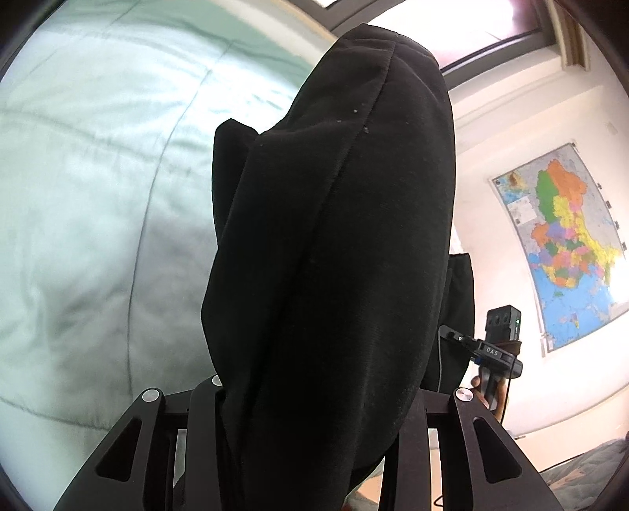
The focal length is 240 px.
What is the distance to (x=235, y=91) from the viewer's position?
1.407ft

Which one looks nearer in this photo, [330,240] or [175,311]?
[330,240]

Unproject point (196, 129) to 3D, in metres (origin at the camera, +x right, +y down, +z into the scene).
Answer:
(-0.187, -0.228, 0.326)

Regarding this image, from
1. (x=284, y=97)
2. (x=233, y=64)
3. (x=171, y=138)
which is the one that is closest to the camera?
(x=171, y=138)

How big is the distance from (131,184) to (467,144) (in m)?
1.29

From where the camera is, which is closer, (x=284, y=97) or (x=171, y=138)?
(x=171, y=138)

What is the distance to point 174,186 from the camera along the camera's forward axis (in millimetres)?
280

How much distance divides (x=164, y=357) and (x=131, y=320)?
5.1 cm

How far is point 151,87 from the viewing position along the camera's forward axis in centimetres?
26.5

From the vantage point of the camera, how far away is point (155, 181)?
258mm

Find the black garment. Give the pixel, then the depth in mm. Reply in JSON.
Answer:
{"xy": [334, 256], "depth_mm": 62}

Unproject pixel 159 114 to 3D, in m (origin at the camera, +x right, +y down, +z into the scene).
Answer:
(-0.238, -0.241, 0.273)

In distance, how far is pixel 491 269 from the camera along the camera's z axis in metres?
0.93

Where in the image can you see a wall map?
[562,244]

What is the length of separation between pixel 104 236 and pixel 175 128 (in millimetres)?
211

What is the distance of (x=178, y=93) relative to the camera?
1.016 feet

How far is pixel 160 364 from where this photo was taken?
0.636 ft

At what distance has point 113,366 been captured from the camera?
0.16 metres

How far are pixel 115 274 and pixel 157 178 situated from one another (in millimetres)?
144
